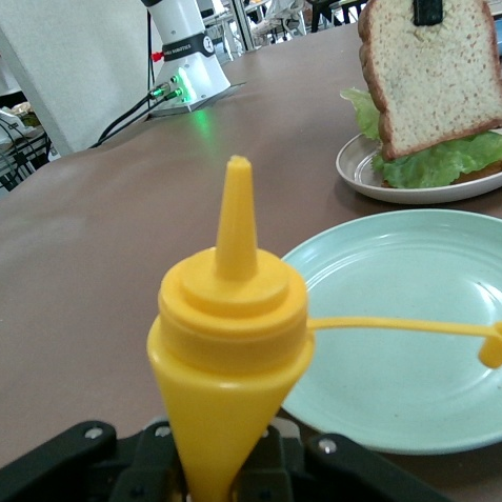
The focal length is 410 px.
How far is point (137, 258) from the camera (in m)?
0.448
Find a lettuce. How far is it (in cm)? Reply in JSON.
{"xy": [436, 165], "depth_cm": 35.7}
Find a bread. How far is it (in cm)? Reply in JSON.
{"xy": [436, 84], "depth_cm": 34.7}
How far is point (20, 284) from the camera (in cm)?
47.8
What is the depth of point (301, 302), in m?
0.101
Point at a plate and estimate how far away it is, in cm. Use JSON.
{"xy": [401, 392], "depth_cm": 22.0}
